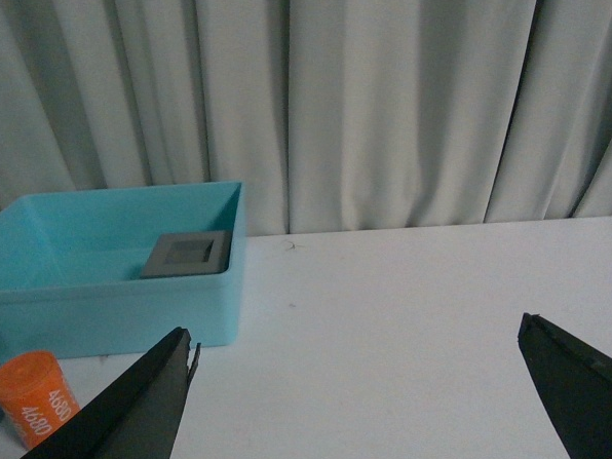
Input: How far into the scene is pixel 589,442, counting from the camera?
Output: 7.8 centimeters.
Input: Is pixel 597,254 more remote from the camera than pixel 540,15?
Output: Yes.
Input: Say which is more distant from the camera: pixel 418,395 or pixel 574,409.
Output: Pixel 418,395.
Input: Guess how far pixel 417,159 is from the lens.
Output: 62.9 centimeters.
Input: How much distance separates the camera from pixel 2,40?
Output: 49.4 centimeters.
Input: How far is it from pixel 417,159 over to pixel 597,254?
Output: 30.1 centimeters.
